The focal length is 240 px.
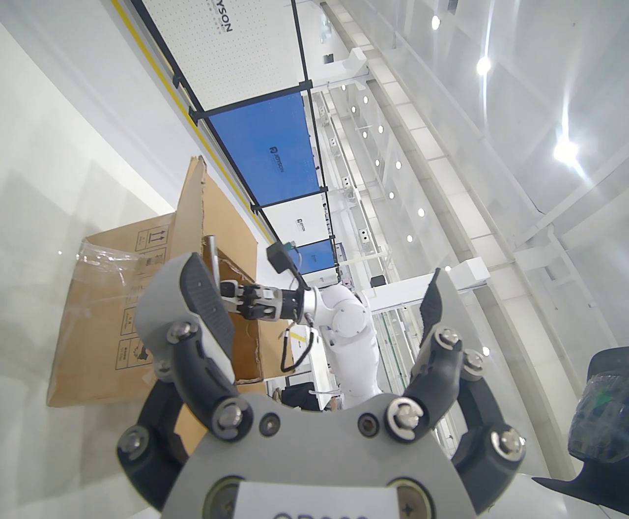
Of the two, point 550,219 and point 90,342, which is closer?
point 90,342

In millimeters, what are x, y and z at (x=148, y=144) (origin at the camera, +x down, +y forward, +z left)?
(-744, 1459, 1110)

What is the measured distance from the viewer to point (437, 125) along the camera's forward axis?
5.386 meters

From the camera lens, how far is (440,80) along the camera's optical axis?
4.917 metres

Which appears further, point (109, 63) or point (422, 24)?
point (422, 24)

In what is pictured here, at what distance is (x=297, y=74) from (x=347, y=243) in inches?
192.70

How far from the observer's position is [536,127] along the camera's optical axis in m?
3.467

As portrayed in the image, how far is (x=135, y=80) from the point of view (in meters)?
1.412

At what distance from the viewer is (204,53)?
175.6 centimetres

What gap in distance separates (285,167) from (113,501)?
3.014m

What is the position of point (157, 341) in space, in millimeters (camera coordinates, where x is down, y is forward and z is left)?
(28, 78, 56)

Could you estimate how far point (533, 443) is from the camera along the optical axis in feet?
13.174

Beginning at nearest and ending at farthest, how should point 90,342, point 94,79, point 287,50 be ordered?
point 90,342, point 94,79, point 287,50

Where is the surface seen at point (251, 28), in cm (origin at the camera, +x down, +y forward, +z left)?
(-176.3, 168.6, 52.5)

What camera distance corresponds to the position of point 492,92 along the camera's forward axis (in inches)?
156.77

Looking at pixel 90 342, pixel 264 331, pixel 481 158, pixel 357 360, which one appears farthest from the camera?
pixel 481 158

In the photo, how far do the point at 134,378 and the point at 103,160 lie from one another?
0.405 metres

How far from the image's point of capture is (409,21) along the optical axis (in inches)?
201.80

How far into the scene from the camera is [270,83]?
2053 millimetres

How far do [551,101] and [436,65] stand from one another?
2778 millimetres

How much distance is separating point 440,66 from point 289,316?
669.5 centimetres

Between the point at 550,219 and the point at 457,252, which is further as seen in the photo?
the point at 457,252

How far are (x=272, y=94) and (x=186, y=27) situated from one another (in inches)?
31.07
